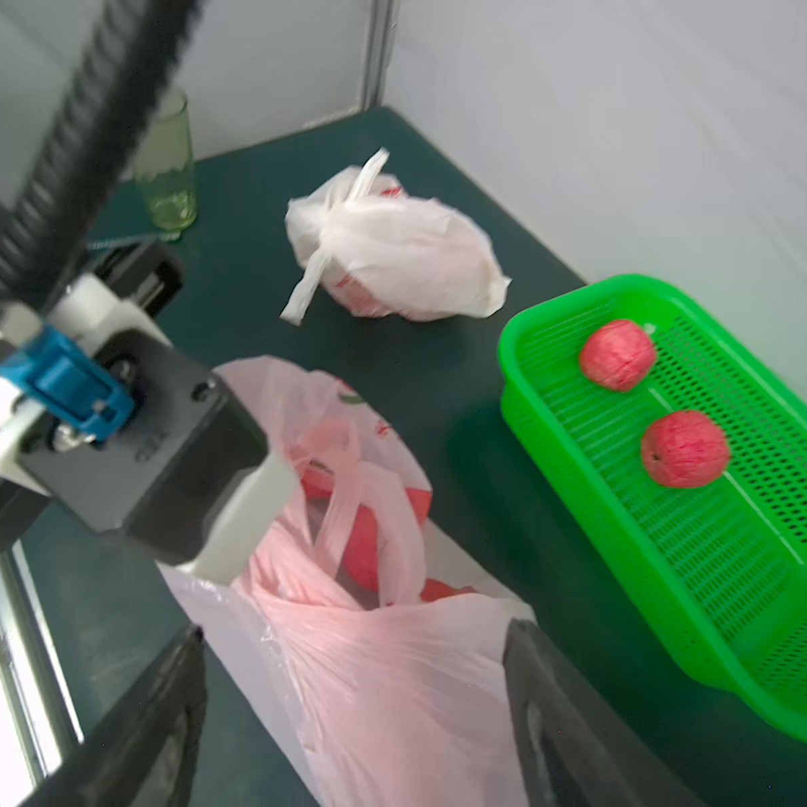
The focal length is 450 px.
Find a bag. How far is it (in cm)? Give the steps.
Position in the image: (392, 250)
Endpoints: (288, 238), (484, 233)
Apparent size = √((484 - 288)² + (238 - 233)²) = 196 px
Real size ≈ 21.7 cm
Depth = focal length · real size / apparent size = 450 · 21.7 / 196 = 49.8 cm
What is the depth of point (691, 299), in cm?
51.2
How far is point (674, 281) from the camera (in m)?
0.561
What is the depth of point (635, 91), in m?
0.517
